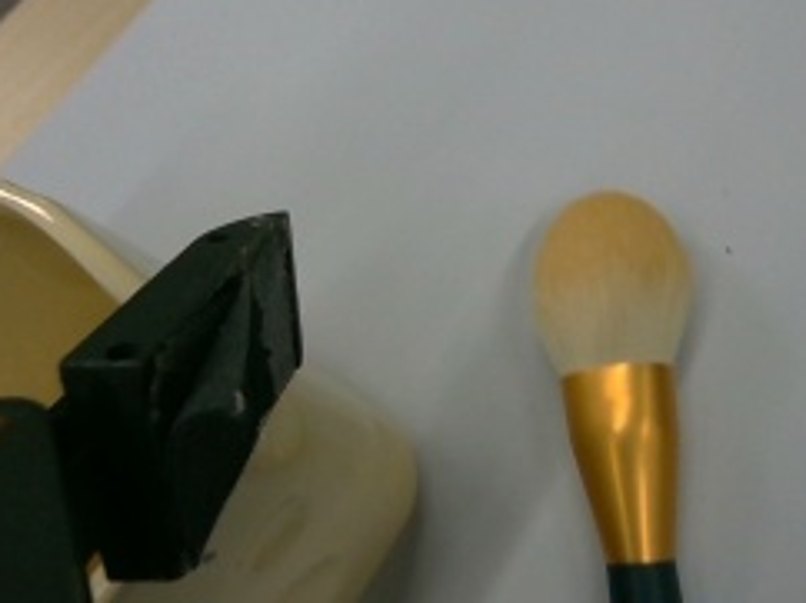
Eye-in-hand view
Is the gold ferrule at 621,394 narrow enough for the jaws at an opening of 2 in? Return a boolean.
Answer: true
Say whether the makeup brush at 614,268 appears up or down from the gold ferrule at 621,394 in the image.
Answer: up
